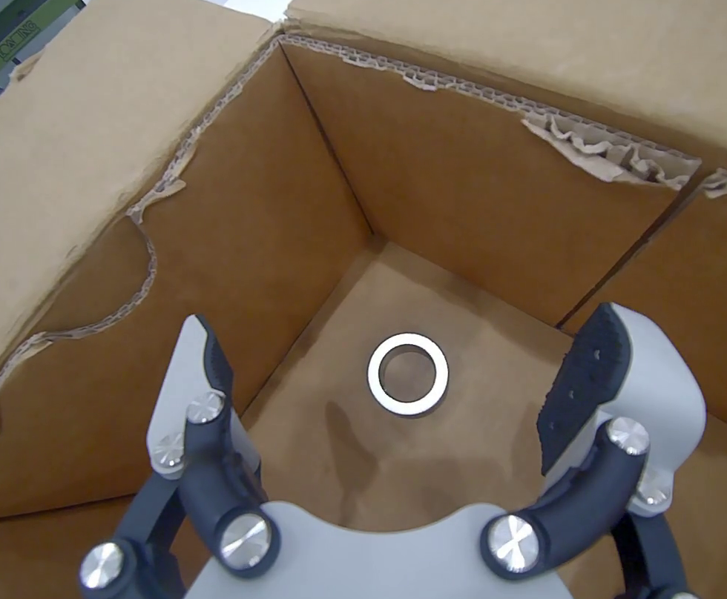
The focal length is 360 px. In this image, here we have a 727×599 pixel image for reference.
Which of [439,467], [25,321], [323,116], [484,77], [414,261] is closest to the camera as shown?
[484,77]

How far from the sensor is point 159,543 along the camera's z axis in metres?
0.08

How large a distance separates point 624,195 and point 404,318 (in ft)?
0.53

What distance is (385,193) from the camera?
0.652 ft

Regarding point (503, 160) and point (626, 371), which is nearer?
point (626, 371)

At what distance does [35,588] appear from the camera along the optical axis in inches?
4.97

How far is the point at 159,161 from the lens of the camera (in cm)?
13.0

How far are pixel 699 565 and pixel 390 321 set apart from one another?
22.1cm

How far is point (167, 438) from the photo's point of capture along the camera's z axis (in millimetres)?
86

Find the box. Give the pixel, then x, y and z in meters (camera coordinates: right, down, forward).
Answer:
(451,165), at (0.034, -0.053, 0.137)

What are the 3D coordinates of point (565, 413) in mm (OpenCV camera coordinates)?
(51, 29, 85)

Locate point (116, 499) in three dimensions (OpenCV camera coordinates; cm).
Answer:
(-13.3, 10.7, 19.3)

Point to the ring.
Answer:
[377,374]

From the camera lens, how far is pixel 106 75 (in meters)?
0.15

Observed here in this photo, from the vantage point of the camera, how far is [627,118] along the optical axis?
3.11 inches

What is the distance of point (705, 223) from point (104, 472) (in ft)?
0.86

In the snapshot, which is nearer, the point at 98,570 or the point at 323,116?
the point at 98,570

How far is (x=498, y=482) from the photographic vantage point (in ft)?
0.64

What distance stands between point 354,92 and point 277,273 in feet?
0.35
